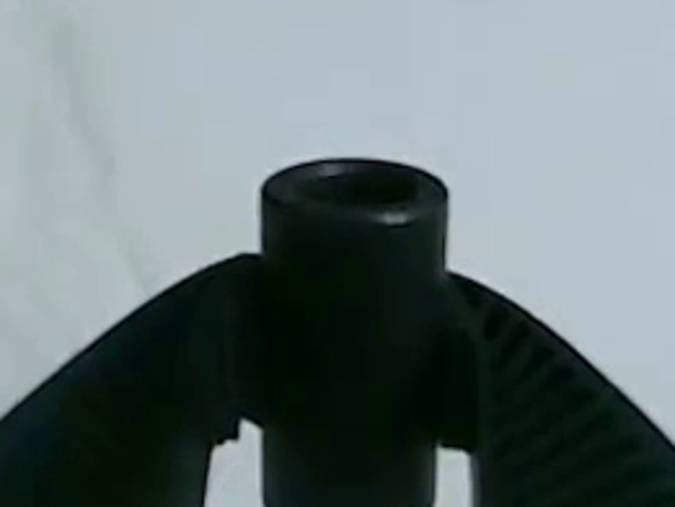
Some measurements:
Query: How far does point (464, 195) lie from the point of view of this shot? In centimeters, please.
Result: ~29.9 centimeters
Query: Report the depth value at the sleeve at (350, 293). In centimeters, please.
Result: ~12.2 centimeters
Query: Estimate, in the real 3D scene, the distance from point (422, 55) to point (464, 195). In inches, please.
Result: ~1.9 inches
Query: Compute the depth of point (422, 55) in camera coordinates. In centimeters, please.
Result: ~32.2 centimeters
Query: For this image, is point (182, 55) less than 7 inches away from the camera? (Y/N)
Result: N
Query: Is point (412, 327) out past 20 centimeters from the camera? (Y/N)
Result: N
